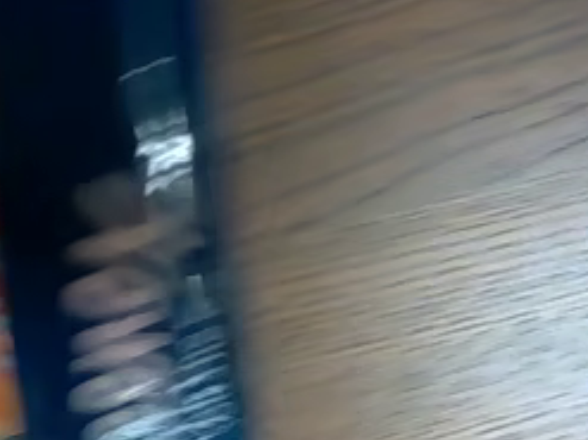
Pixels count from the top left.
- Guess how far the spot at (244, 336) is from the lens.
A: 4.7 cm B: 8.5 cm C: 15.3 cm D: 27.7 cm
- C
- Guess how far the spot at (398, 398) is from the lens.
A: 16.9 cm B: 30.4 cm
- A
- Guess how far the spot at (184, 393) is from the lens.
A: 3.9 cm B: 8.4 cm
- B
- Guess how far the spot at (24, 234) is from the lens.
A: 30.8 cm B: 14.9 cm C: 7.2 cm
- C
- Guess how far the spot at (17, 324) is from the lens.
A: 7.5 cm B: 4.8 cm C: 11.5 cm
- A
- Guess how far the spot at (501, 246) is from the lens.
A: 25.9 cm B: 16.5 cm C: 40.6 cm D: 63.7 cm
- B
